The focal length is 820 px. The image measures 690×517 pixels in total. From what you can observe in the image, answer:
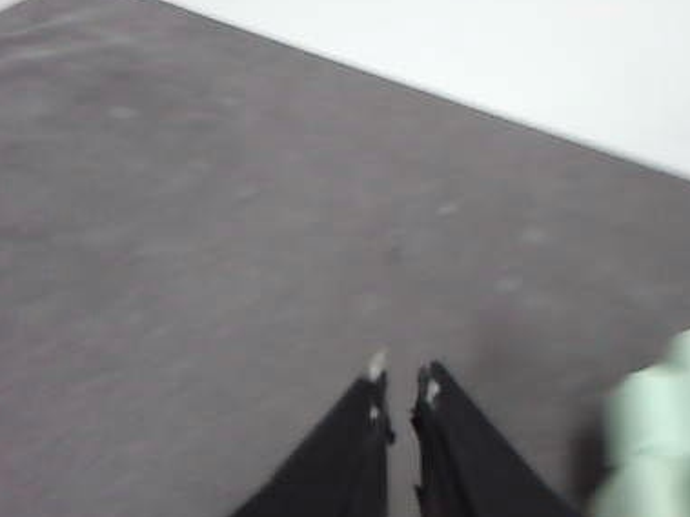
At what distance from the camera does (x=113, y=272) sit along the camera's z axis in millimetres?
446

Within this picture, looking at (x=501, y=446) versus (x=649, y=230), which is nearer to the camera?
(x=501, y=446)

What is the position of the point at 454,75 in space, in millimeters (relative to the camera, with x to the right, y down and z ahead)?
(97, -164, 725)

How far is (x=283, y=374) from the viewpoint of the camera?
41.5 centimetres

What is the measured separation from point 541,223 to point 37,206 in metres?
0.336

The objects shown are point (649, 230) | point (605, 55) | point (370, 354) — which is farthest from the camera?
point (605, 55)

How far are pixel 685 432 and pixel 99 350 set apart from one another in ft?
0.859

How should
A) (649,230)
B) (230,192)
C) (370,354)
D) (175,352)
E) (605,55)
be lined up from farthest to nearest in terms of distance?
(605,55), (649,230), (230,192), (370,354), (175,352)

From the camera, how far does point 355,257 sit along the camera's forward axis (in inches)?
19.90

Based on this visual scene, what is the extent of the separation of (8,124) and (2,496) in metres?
0.276

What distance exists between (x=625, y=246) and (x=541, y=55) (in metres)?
0.198

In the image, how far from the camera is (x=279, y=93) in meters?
0.660

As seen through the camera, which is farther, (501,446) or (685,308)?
(685,308)

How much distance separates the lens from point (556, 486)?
0.395m

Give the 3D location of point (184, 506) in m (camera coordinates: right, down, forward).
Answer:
(-0.063, 0.099, 0.346)

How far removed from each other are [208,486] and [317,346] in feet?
0.337

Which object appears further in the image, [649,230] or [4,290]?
[649,230]

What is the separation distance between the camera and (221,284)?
45.7 cm

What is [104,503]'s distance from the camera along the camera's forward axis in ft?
1.116

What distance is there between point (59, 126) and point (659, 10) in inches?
18.51

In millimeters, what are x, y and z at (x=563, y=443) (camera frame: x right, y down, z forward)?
(110, 93, 420)

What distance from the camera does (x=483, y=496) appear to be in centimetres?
8.5

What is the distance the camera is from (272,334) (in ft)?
1.429
